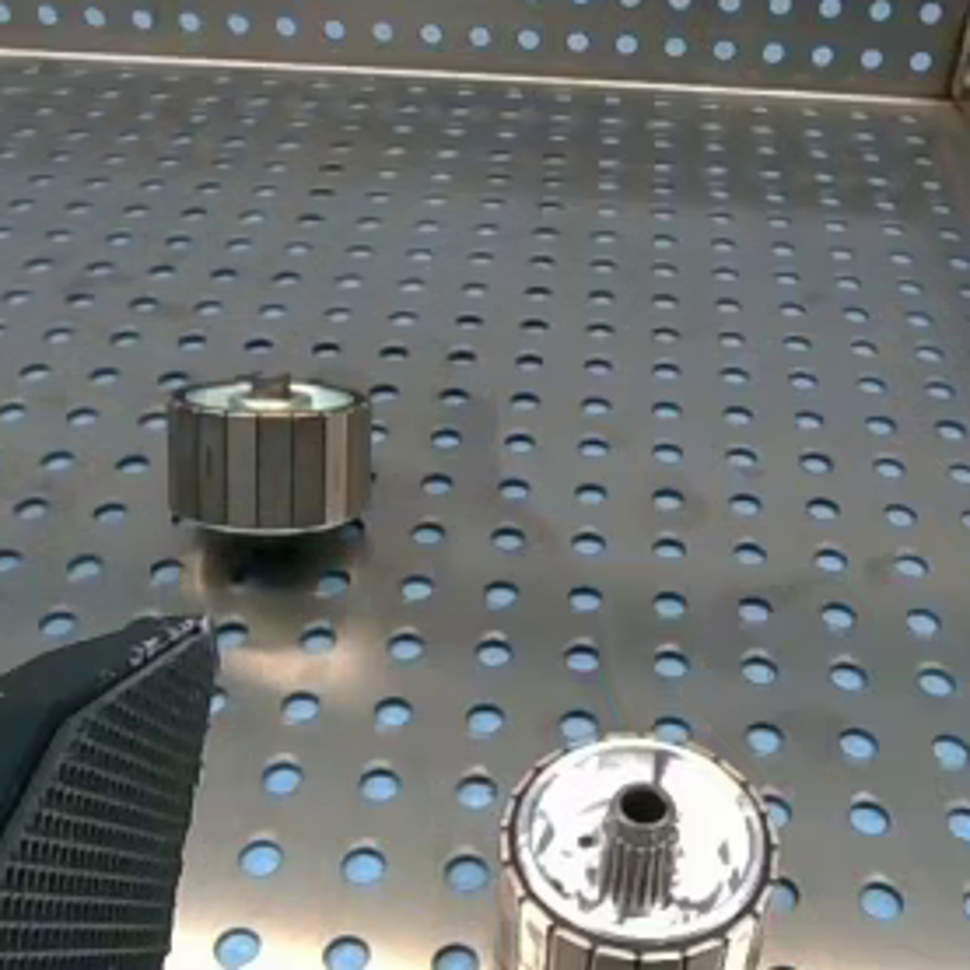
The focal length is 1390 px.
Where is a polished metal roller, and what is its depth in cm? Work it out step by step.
Pixel: (639, 849)
Edges: (502, 892), (765, 892)
Apparent span = 765 - 502 = 263 px
True span ≈ 3.3 cm
Distance = focal length * true span / apparent span = 1390 * 3.3 / 263 = 17.4 cm
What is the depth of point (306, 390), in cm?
25.8
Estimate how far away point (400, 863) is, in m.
0.20
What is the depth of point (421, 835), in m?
0.21
